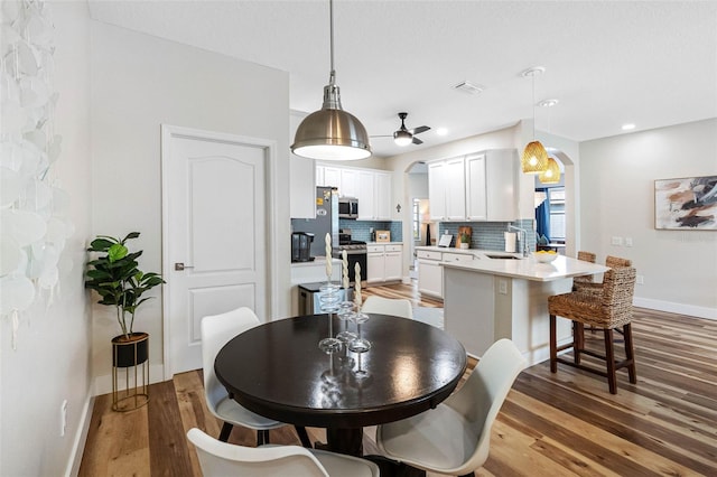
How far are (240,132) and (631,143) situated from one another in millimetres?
5899

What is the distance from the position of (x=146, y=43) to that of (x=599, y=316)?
419cm

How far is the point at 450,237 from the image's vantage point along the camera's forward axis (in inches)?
252

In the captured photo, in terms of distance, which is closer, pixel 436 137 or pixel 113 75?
pixel 113 75

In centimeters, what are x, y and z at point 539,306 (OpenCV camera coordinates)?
(173, 65, 332)

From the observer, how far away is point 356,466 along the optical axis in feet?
4.11

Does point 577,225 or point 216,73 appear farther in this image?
point 577,225

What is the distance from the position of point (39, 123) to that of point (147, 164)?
1833 millimetres

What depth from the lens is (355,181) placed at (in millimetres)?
7062

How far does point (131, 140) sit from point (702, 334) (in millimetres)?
6341

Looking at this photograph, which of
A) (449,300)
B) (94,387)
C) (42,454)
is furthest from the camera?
(449,300)

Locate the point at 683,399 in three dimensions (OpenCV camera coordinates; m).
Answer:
(2.45, 1.21, 2.61)

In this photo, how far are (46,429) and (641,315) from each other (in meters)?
6.42

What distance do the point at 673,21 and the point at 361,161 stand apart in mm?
5323

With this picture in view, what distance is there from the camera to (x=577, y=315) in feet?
9.36

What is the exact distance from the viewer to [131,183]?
274 cm

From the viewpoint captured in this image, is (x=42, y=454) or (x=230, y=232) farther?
(x=230, y=232)

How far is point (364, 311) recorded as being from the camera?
248cm

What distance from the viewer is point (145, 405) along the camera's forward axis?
250 centimetres

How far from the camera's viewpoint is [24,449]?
107 centimetres

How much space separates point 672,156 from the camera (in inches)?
201

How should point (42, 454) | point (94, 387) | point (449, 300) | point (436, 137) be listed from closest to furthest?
point (42, 454)
point (94, 387)
point (449, 300)
point (436, 137)

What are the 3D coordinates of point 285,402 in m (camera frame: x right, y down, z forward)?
(-0.24, 0.53, 1.13)
